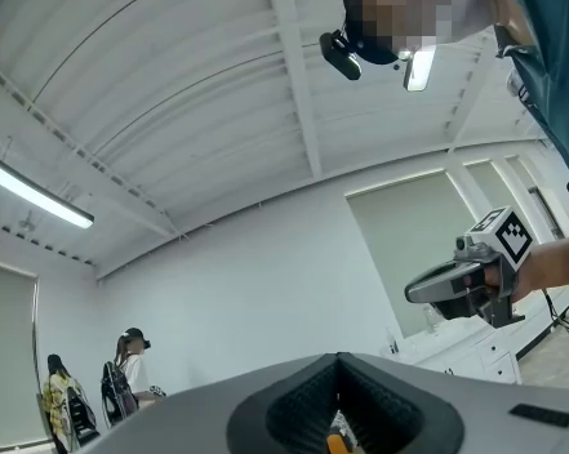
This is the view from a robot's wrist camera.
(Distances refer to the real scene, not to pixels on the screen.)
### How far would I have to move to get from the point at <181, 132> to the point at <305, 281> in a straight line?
1.71m

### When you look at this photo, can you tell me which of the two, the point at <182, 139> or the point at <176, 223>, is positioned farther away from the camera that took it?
the point at <176, 223>

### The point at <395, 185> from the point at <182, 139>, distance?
2.13m

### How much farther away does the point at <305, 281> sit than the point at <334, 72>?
0.48m

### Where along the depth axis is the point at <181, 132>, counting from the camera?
1.57m

